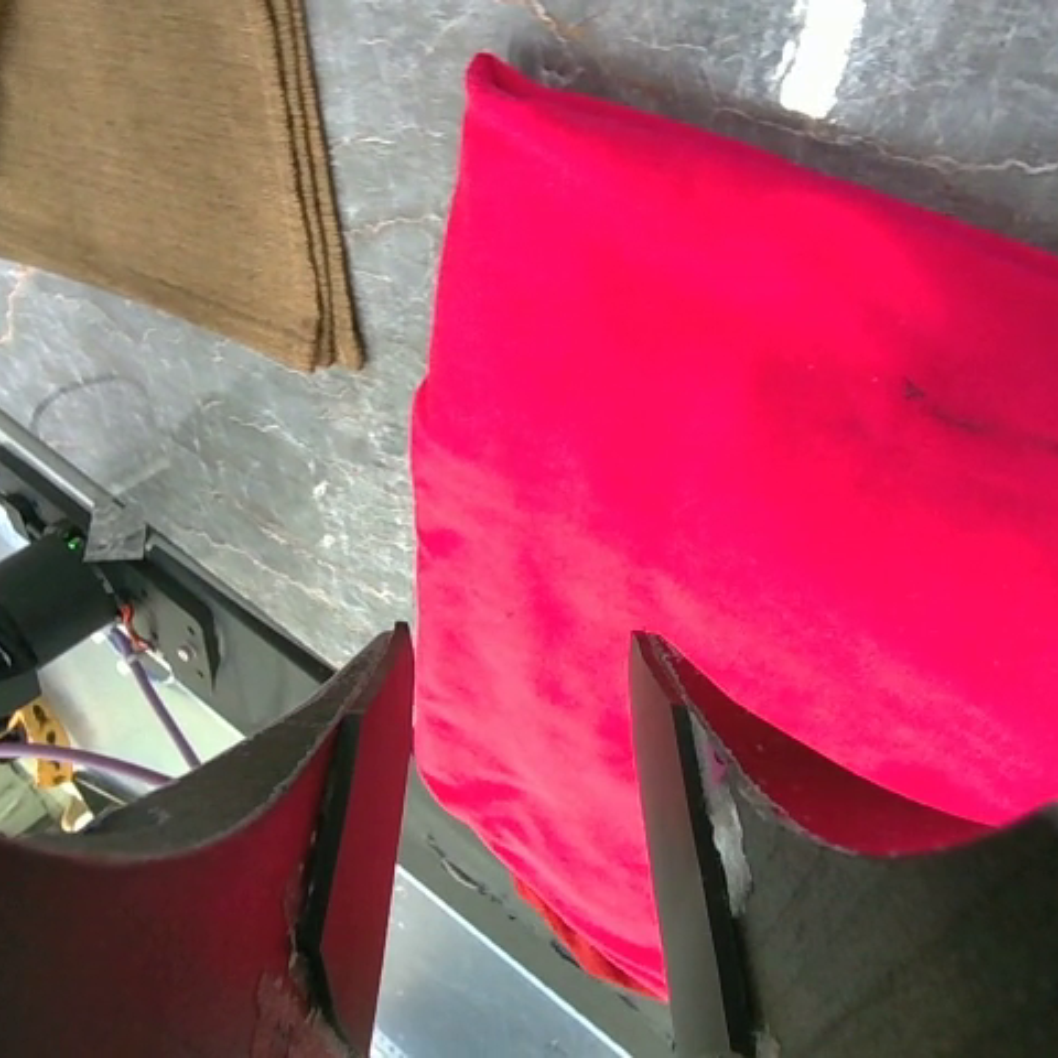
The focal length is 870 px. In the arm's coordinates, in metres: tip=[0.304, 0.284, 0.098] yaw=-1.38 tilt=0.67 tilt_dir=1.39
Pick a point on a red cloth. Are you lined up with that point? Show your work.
Red cloth: at (759, 413)
Where the gripper would land if lowered vertically: (680, 496)
Error right in the image ≈ 0.013 m
Error up in the image ≈ 0.024 m
Image right, in the arm's axes = (cos(yaw), sin(yaw)) = (cos(-1.38), sin(-1.38)) = (0.190, -0.982)
Image up, in the arm's axes = (-sin(yaw), cos(yaw)) = (0.982, 0.190)
Move = error right × image right + error up × image up = 0.013 × (0.190, -0.982) + 0.024 × (0.982, 0.190) = (0.026, -0.008) m
Goal = tip + move = (0.304, 0.284) + (0.026, -0.008) = (0.330, 0.276) m
Length of the move = √(0.026² + (-0.008)²) = 0.027 m
Lined up (within 0.02 m)? 0.027 ≥ 0.02, so no
